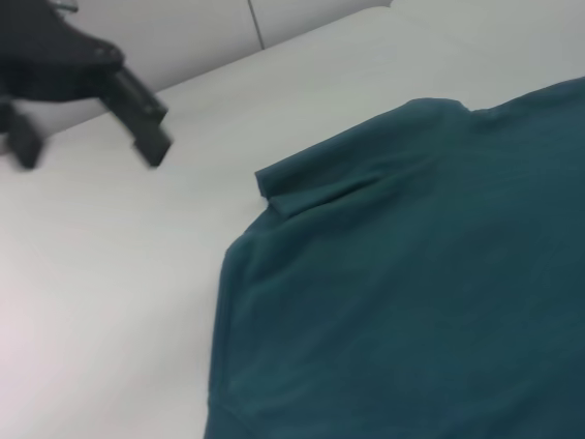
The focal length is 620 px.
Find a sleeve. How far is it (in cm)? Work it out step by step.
Position in the image: (394, 140)
Opposite edges: (266, 199), (465, 108)
Size in pixels = sqrt((465 - 266)**2 + (199 - 108)**2) = 219 px
Physical size ~ 19.5 cm
Distance from the camera = focal length * physical size / size in pixels = 620 * 19.5 / 219 = 55.2 cm
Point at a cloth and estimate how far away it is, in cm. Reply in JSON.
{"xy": [441, 288], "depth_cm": 41.6}
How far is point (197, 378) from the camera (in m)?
0.406
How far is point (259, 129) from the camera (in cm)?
63.8
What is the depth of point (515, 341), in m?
0.372
